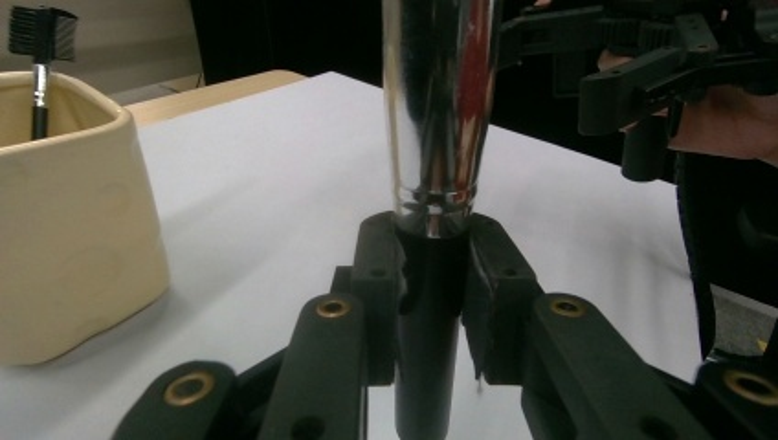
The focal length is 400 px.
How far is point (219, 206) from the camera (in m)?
0.306
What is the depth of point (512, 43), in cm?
23.0
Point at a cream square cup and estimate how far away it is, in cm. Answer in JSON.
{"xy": [85, 275], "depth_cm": 17.7}
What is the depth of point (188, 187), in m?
0.318
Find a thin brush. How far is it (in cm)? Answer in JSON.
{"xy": [41, 37], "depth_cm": 18.9}
